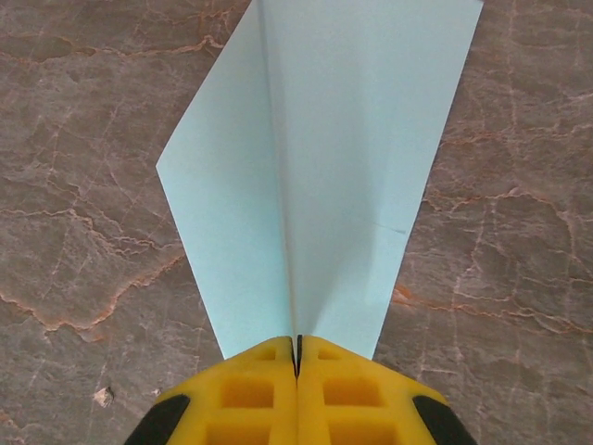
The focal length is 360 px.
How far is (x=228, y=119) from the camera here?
0.142 m

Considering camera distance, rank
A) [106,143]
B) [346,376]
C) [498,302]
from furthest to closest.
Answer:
[106,143] → [498,302] → [346,376]

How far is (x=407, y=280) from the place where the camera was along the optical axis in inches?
4.34

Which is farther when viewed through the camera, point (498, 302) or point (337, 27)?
point (337, 27)

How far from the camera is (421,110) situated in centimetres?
12.9

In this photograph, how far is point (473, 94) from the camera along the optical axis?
0.128 m

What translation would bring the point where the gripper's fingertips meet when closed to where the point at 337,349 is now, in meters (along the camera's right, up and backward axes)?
(0.008, 0.006, 0.011)

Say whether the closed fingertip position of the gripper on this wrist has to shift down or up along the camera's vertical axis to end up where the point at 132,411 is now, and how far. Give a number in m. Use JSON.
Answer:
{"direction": "down", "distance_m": 0.023}

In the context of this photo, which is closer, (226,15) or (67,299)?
(67,299)

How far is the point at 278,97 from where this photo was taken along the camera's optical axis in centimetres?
14.1

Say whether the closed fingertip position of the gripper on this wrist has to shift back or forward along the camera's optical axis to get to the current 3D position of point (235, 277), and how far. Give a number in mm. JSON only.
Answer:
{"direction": "forward", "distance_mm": 26}

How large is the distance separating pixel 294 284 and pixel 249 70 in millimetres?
89

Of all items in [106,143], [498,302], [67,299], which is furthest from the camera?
[106,143]

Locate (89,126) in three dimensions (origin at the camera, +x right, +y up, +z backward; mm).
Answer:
(-88, 39, -151)

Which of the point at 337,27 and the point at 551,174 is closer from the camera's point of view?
the point at 551,174

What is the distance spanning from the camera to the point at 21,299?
0.421ft

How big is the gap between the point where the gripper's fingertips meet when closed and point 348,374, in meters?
0.024

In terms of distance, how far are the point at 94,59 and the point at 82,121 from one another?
0.111ft

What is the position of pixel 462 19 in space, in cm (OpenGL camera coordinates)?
(6.3, 7.7, -13.9)

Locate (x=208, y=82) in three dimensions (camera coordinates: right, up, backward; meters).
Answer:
(-0.038, 0.056, -0.149)

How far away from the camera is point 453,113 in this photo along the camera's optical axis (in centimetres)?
12.7

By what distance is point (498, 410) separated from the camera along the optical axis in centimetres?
9.5

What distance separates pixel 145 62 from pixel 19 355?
12.4 cm

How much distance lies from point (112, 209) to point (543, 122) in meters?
0.155

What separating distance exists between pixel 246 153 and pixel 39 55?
0.402 ft

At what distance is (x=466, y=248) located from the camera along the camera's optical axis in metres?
0.111

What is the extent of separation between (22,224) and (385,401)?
14.8 cm
